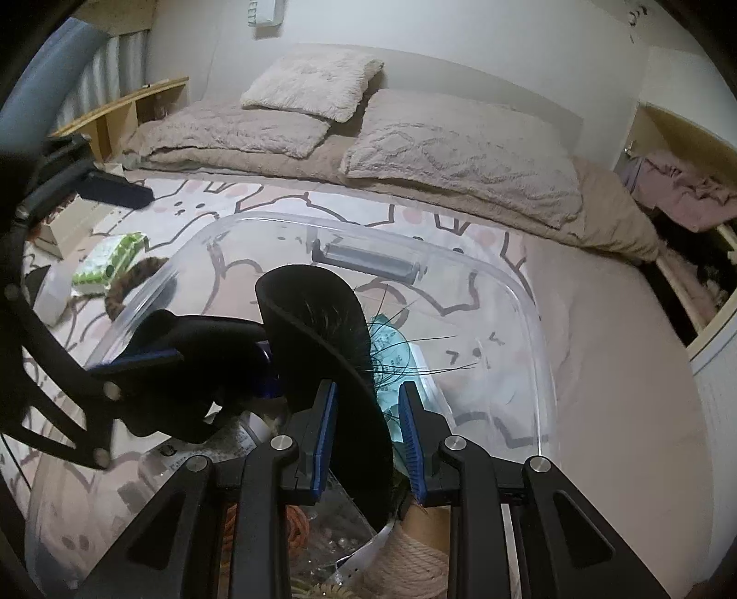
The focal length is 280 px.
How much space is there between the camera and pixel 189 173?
26.49 inches

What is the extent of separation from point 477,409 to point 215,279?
448 millimetres

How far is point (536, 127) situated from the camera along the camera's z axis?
25.12 inches

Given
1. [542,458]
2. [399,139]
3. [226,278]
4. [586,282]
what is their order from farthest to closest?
[399,139]
[586,282]
[226,278]
[542,458]

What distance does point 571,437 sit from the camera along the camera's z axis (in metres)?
0.30

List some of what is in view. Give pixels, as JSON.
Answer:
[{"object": "black feathered hat", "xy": [323, 332]}, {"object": "wooden shelf", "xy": [120, 115]}, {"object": "clear plastic bin", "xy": [530, 314]}]

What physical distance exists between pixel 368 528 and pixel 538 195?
0.79 meters

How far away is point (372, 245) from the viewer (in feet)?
0.72

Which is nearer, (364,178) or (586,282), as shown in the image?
(586,282)

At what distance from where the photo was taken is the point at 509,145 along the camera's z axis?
617 millimetres

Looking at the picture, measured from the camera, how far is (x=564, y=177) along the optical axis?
0.60m

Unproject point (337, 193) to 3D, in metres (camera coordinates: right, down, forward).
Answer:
(-0.082, -0.306, 0.654)

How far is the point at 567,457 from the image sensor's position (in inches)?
11.20

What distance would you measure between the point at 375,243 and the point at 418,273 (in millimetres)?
41

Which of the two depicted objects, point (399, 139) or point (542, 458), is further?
point (399, 139)

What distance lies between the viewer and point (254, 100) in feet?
2.16

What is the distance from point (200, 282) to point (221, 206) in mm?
259

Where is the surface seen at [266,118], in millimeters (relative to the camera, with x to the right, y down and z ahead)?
(-323, -613, 674)
